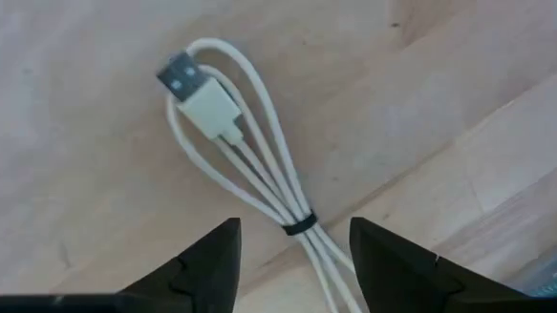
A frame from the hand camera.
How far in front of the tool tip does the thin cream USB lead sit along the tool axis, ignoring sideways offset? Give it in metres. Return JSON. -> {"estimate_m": 0.011}
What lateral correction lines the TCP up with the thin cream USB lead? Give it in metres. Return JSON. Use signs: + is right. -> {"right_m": -0.030}
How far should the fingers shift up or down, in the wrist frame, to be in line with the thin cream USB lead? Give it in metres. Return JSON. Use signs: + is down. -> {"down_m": -0.044}
